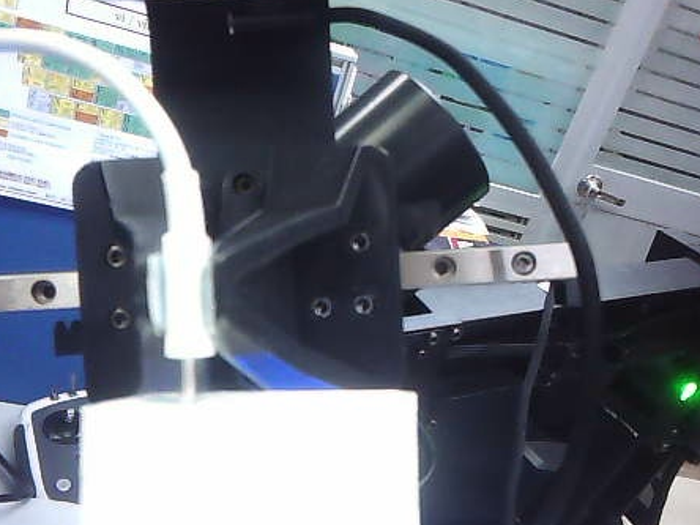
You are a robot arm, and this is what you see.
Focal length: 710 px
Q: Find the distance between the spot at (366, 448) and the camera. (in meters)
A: 0.084
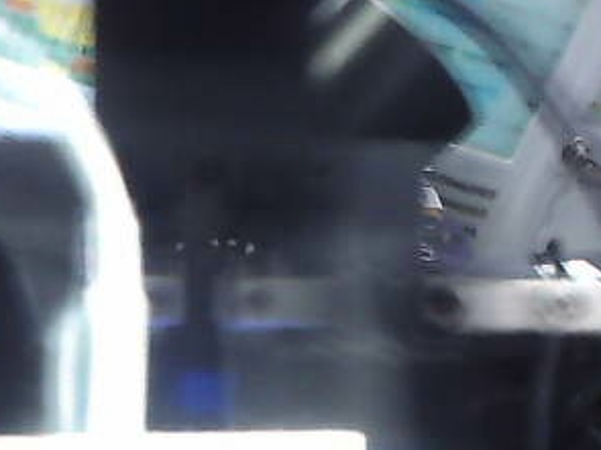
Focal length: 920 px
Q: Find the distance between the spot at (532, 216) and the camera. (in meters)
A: 2.191
